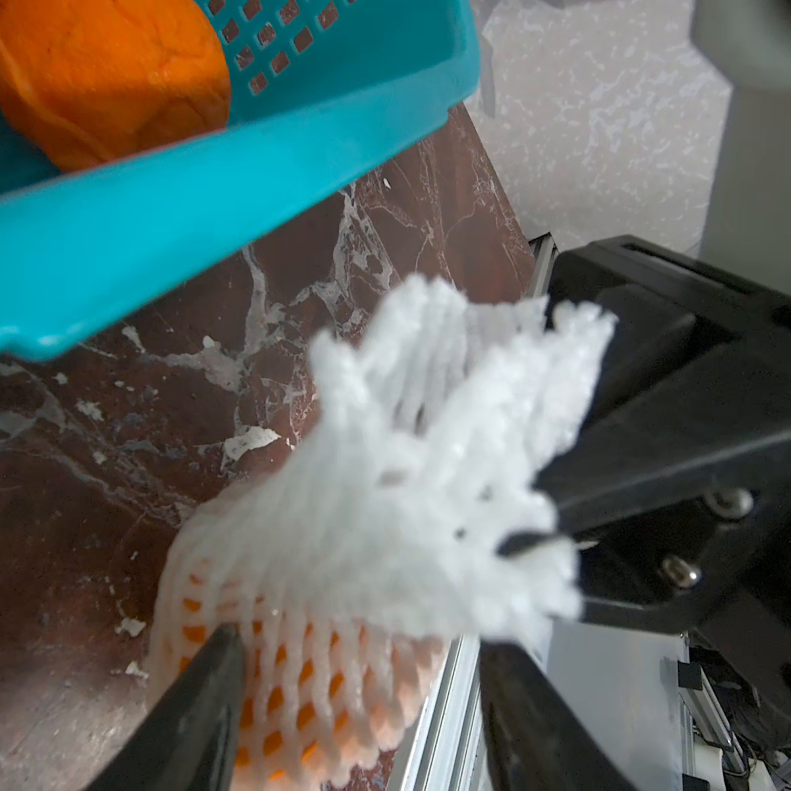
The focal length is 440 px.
**Question:** Holding the gripper still, which way must the orange seen at [109, 72] be shifted, right or left as the camera sees it, to end up at the gripper?
**Answer:** Right.

**Question:** After turning this image 90 degrees to the left, is the orange seen at [109, 72] in the top or bottom half?
**Answer:** Bottom.

